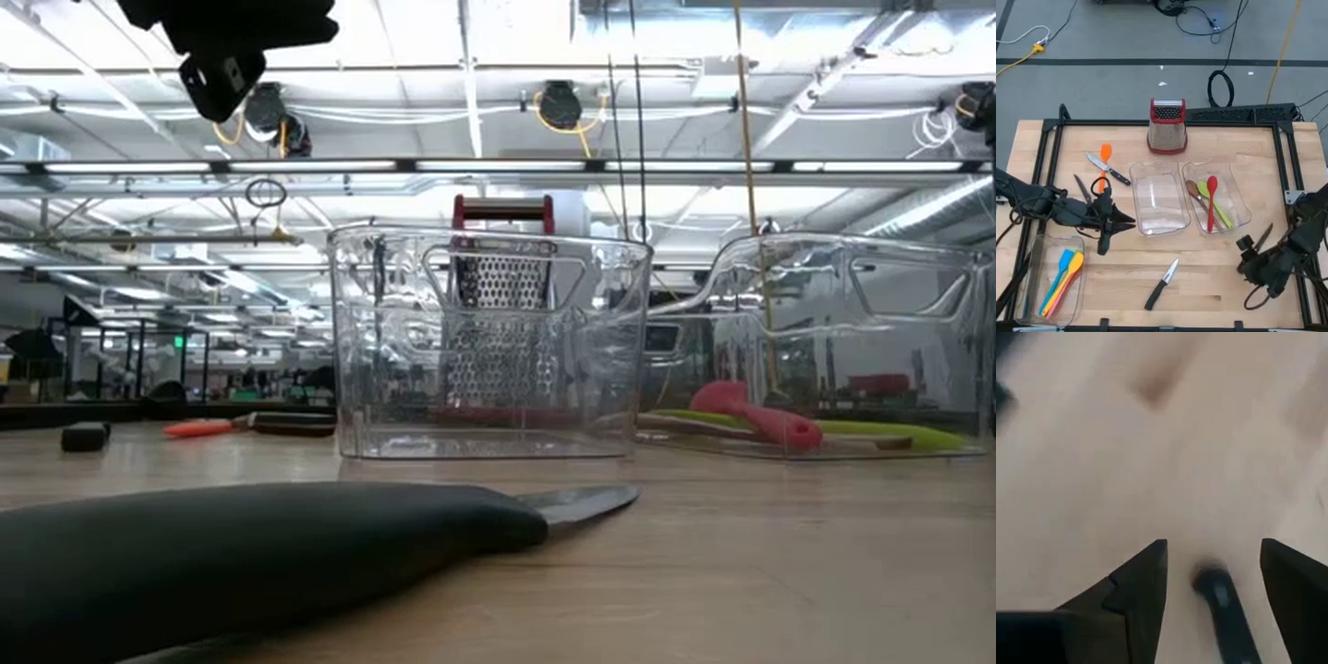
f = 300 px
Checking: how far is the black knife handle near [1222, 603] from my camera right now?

Roughly 14.8 centimetres.

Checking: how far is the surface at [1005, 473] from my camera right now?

Roughly 17.8 centimetres.

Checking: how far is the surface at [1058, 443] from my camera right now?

Roughly 18.0 centimetres.

